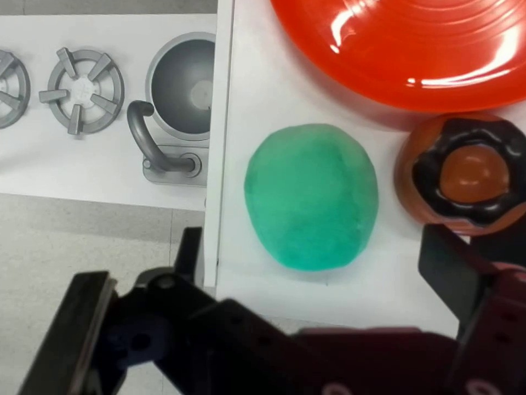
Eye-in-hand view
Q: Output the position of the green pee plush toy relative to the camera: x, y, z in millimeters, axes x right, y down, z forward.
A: 30, -3, 170
